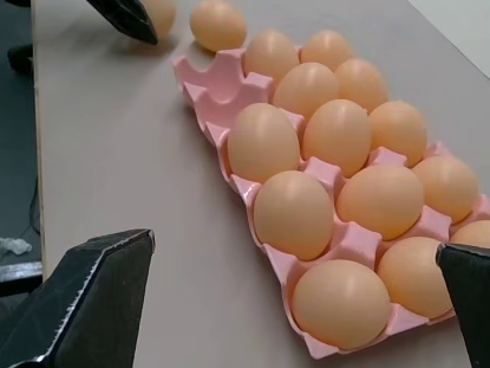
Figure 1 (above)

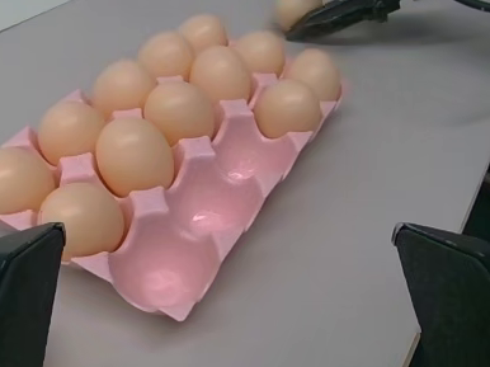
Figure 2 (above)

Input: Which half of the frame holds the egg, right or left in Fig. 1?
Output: right
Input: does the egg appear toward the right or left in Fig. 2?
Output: left
